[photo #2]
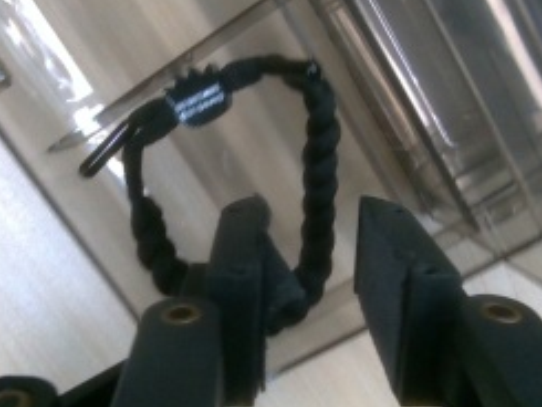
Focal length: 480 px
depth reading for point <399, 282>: 3.0 inches
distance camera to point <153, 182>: 6.4 inches
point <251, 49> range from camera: 6.1 inches
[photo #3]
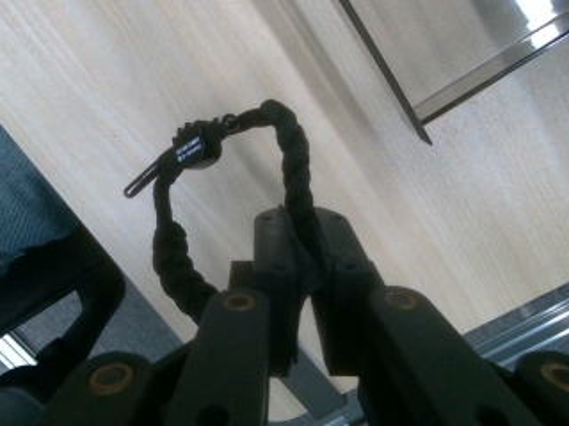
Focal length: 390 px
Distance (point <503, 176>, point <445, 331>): 5.3 inches
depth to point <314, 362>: 8.1 inches
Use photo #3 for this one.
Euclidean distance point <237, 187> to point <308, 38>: 2.8 inches
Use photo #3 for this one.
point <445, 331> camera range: 2.5 inches
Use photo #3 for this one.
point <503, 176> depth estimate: 6.8 inches
